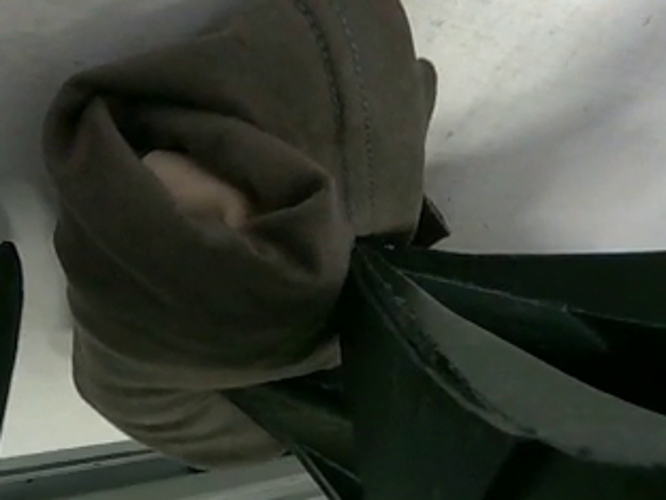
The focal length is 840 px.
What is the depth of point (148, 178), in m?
0.125
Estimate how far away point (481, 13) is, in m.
0.178
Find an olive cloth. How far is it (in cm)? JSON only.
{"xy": [220, 163], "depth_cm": 13.2}
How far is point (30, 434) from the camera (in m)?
0.199
